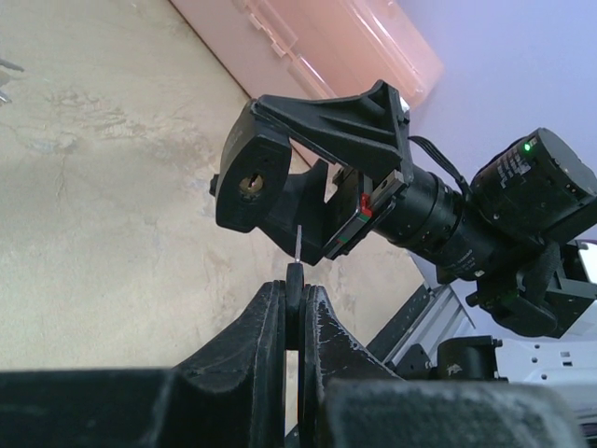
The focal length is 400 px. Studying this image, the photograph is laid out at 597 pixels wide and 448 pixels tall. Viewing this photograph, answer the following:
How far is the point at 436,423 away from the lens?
30mm

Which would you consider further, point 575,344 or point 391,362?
point 391,362

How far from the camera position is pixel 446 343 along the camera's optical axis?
1.504ft

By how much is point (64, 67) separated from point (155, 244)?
0.707 feet

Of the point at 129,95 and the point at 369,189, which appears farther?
the point at 129,95

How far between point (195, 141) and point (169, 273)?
0.185 metres

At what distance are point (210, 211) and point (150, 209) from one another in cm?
7.1

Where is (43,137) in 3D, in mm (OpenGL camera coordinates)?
(-238, 81, -384)

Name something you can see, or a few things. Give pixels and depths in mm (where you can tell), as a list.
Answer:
- key (294, 278)
- padlock (245, 182): 199 mm

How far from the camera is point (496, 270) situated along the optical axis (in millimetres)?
289

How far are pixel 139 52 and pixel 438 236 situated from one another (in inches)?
17.58

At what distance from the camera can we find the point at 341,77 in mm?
535

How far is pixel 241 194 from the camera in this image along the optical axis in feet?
0.664

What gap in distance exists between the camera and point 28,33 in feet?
1.398

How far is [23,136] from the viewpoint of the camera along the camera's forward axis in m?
0.372

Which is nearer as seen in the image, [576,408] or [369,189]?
[369,189]

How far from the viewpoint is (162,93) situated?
1.674 ft

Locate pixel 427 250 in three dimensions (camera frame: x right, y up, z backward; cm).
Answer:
(9.2, -1.9, -28.2)
